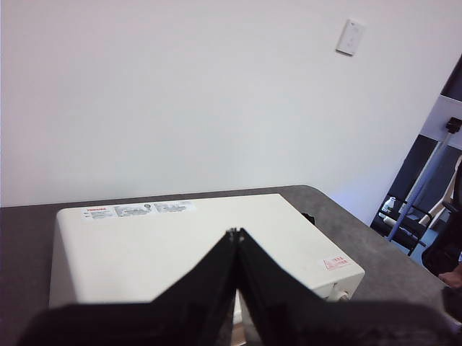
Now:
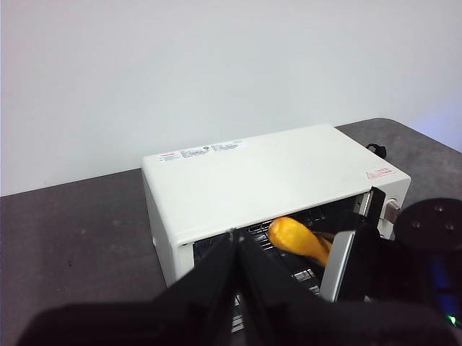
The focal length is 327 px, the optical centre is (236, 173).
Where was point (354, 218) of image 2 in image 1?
hidden
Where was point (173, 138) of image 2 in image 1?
[94, 176]
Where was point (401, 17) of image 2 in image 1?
[338, 99]
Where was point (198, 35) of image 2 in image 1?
[150, 71]
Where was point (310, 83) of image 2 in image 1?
[251, 142]
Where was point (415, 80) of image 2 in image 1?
[339, 156]
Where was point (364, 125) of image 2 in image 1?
[293, 191]
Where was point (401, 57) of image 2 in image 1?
[331, 134]
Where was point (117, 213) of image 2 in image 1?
[2, 265]
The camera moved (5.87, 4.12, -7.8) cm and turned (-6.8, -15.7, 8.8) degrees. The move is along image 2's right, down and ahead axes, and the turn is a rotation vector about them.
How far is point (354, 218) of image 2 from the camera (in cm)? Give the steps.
In image 1: hidden, so can't triangulate
Estimated depth ≈ 32.4 cm
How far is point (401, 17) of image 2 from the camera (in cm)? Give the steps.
In image 1: (338, 99)
Lens distortion: small
With the camera's turn undone = (338, 99) rotated by (6.8, 15.7, -8.8) degrees = (436, 18)
Shift in x = 436 − 401 = 35 px
Pixels from centre = 436 − 236 = 200 px
Depth = (focal length × move right − pixels from centre × move ahead) / shift = (327 × 5.87 − 200 × (-7.8)) / 35 = (1919.49 − (-1560)) / 35 = 3479.49 / 35 = 99.4 cm
